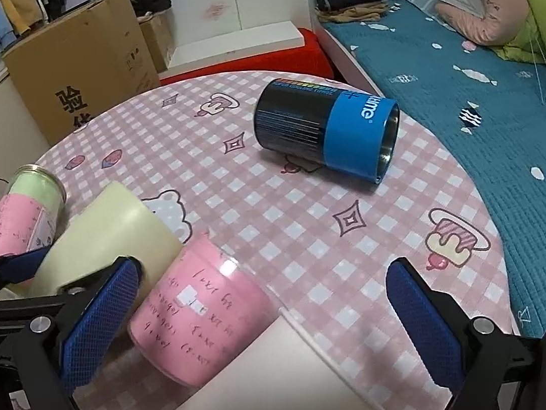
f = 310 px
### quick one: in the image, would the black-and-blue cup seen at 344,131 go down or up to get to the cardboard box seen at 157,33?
up

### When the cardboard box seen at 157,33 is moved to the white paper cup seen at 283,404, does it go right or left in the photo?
right

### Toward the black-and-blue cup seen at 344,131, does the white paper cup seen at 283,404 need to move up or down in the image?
up

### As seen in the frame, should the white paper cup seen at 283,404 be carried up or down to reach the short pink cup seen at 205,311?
up

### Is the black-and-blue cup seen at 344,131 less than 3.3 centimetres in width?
No

